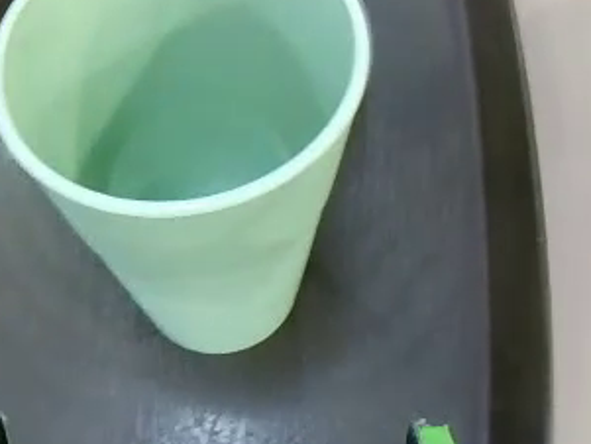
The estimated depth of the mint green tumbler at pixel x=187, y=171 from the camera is 273 mm.
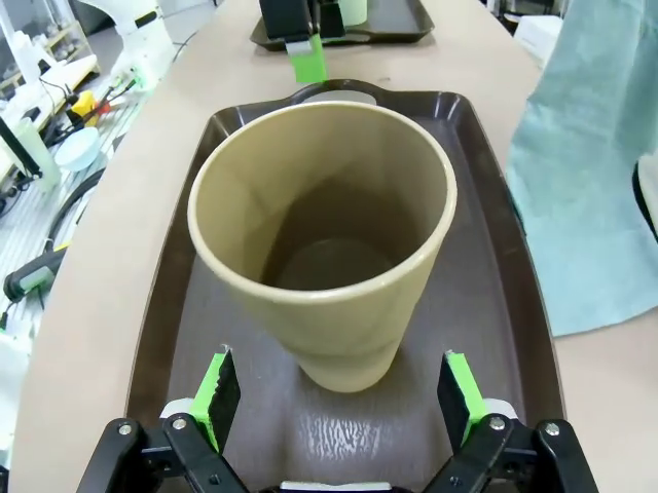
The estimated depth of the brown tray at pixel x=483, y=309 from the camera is 253 mm.
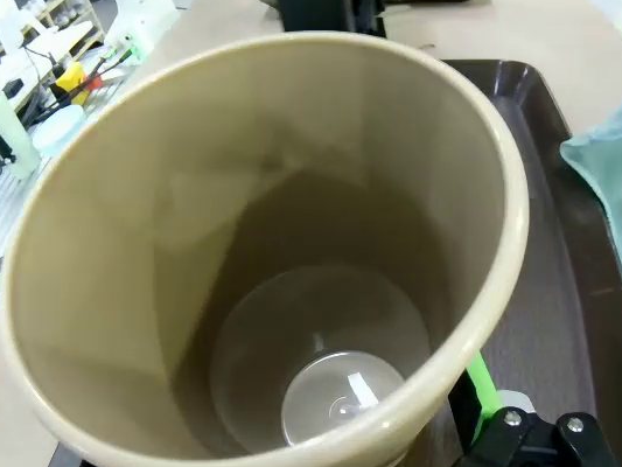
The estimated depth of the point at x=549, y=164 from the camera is 246 mm.
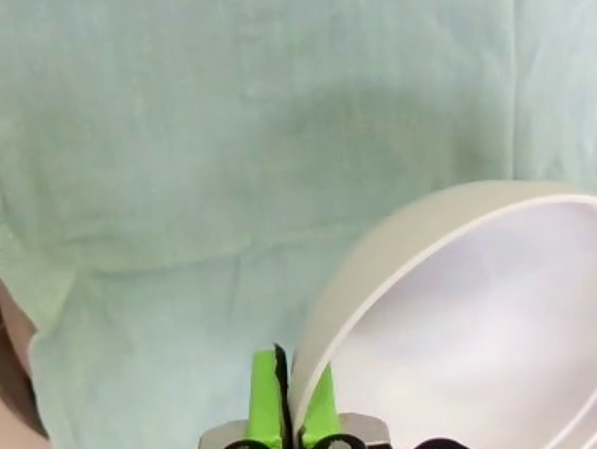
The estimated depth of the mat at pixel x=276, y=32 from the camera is 174 mm.
